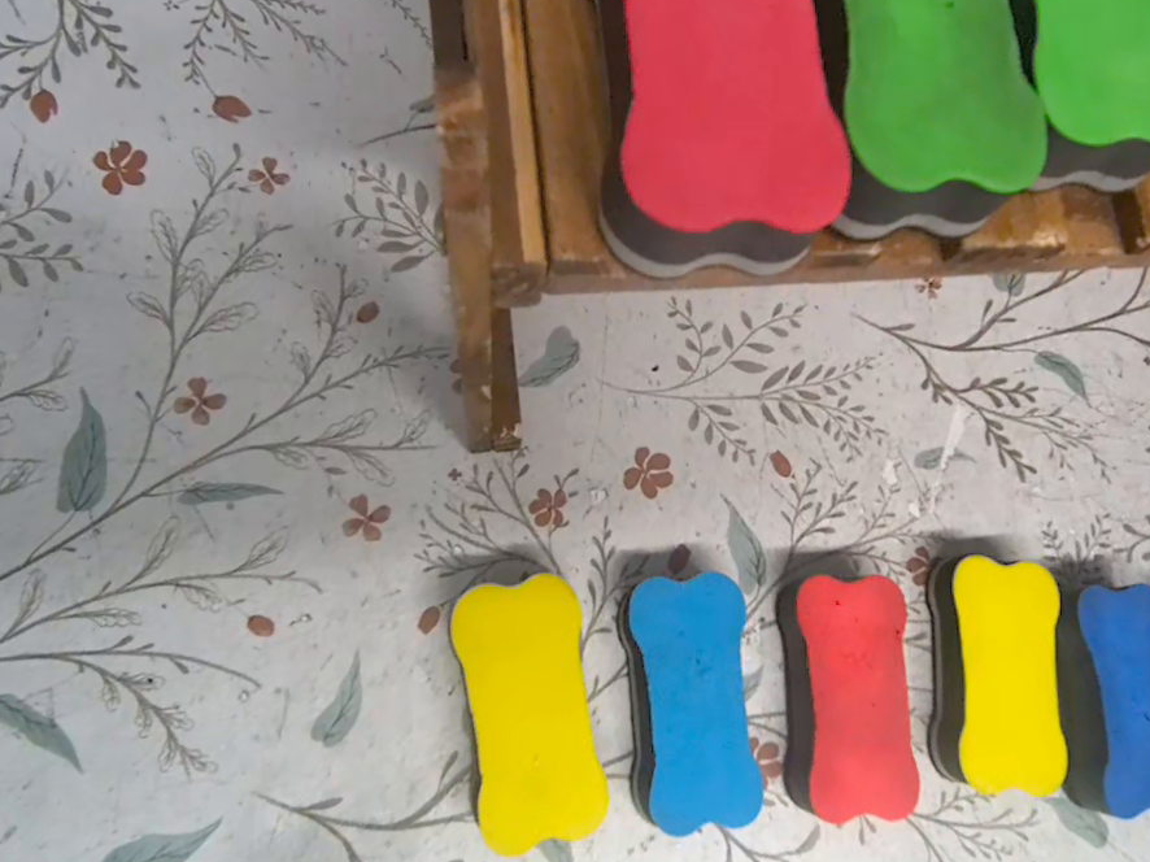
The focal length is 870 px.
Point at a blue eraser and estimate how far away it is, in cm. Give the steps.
Pixel: (700, 776)
Edge pixels: (638, 709), (743, 698)
Size in pixels = √((743 − 638)² + (709 − 698)²) = 106 px
Physical size ≈ 3.3 cm
Depth = focal length × physical size / size in pixels = 870 × 3.3 / 106 = 27.1 cm
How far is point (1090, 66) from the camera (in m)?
0.15
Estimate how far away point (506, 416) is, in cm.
26.9
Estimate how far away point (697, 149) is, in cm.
13.4
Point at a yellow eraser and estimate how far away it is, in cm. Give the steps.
Pixel: (518, 626)
Edge pixels: (472, 723), (587, 706)
Size in pixels = √((587 − 472)² + (723 − 706)²) = 116 px
Physical size ≈ 3.4 cm
Depth = focal length × physical size / size in pixels = 870 × 3.4 / 116 = 25.5 cm
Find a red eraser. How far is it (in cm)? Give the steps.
Pixel: (735, 149)
Edge pixels: (627, 35), (815, 19)
Size in pixels = √((815 − 627)² + (35 − 19)²) = 189 px
Physical size ≈ 3.1 cm
Depth = focal length × physical size / size in pixels = 870 × 3.1 / 189 = 14.3 cm
